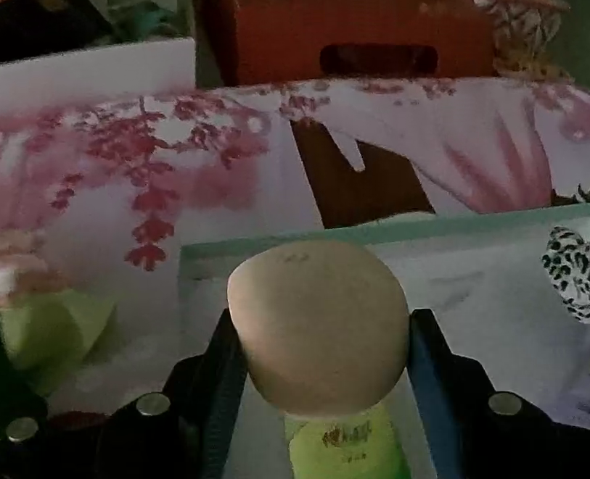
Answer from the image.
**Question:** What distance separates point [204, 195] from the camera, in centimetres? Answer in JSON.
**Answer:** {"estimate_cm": 28.4}

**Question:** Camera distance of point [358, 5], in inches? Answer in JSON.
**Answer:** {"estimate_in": 16.7}

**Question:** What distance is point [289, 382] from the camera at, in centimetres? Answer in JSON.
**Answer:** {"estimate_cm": 10.4}

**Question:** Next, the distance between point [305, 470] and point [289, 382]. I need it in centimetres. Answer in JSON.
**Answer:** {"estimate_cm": 8.4}

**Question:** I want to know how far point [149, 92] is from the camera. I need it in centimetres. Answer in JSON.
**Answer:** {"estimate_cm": 36.1}

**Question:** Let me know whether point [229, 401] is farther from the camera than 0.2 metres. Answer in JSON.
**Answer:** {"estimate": false}

